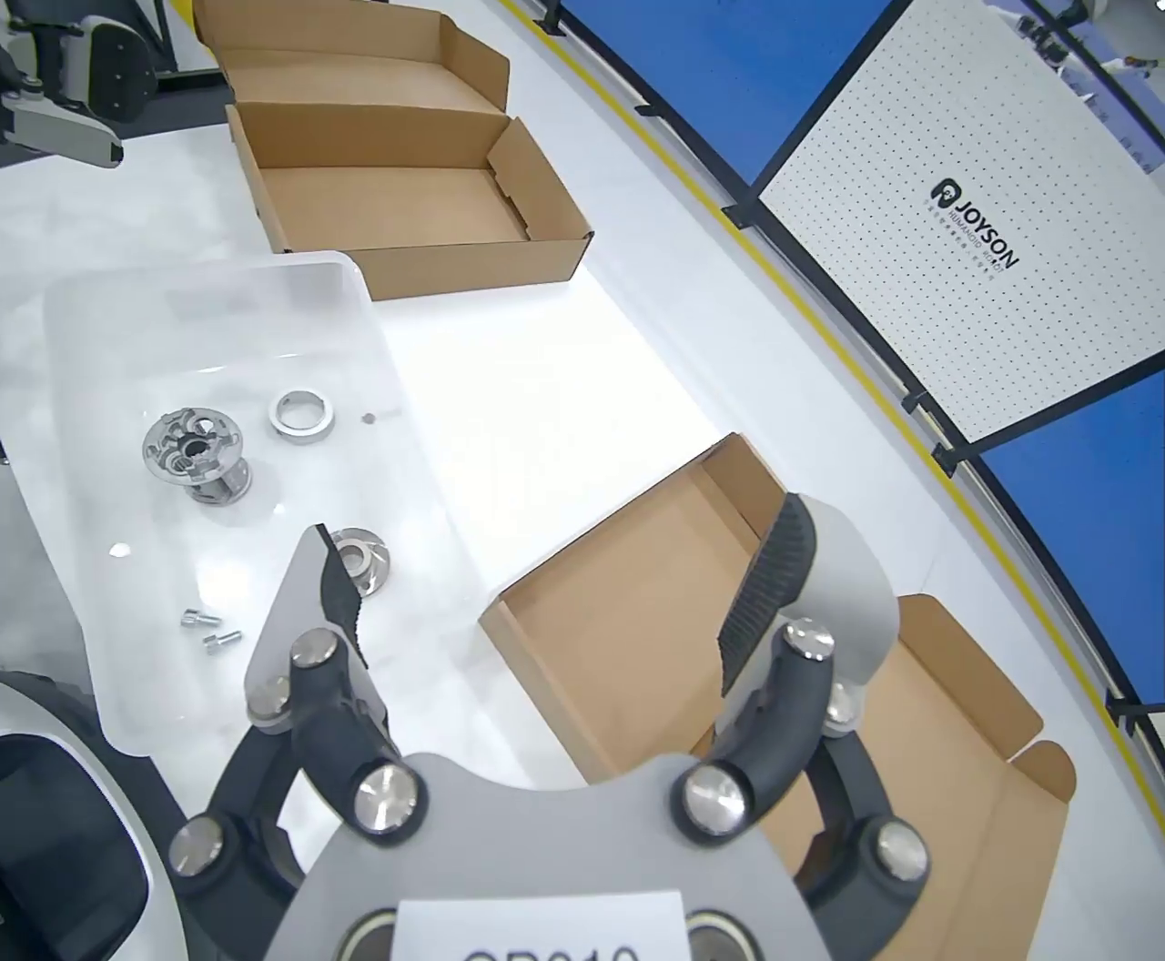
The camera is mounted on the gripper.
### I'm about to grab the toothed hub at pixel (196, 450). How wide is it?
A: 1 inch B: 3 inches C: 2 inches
B: 3 inches

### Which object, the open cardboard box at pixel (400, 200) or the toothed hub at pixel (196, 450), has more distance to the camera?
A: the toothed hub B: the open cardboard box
B: the open cardboard box

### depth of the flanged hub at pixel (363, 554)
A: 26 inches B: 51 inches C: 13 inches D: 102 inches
C: 13 inches

